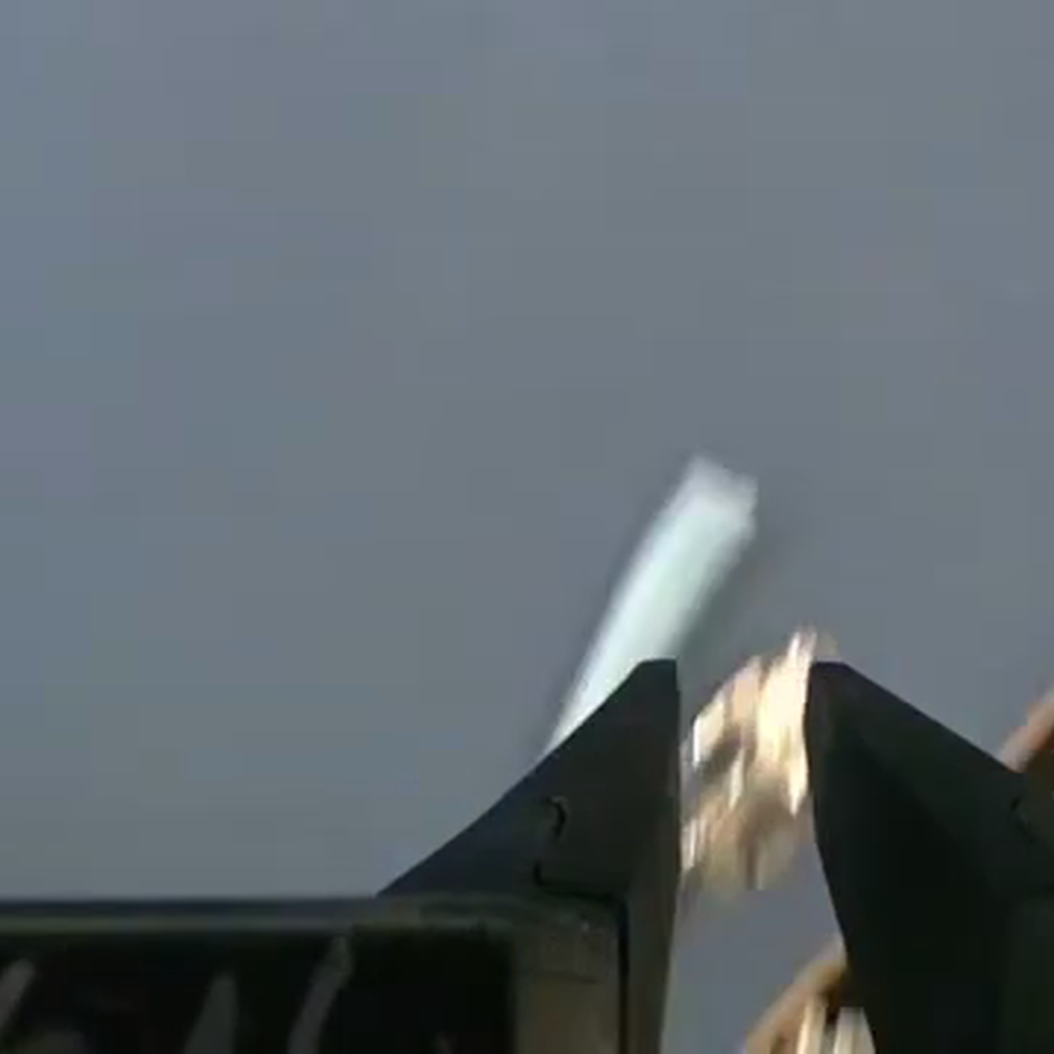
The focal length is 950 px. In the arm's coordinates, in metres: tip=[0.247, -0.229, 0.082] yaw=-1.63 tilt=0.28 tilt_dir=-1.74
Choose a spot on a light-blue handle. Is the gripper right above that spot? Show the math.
Light-blue handle: pixel (660, 587)
Spot straight below the gripper: (591, 473)
Error right in the image ≈ 0.013 m
Error up in the image ≈ -0.025 m
Image right, in the arm's axes = (cos(yaw), sin(yaw)) = (cos(-1.63), sin(-1.63)) = (-0.059, -0.998)
Image up, in the arm's axes = (-sin(yaw), cos(yaw)) = (0.998, -0.059)
Move = error right · image right + error up · image up = 0.013 · (-0.059, -0.998) + (-0.025) · (0.998, -0.059) = (-0.026, -0.011) m
Goal = tip + move = (0.247, -0.229) + (-0.026, -0.011) = (0.221, -0.240) m
Distance to move = √((-0.026)² + (-0.011)²) = 0.028 m
Lined up (within 0.02 m)? 0.028 ≥ 0.02, so no
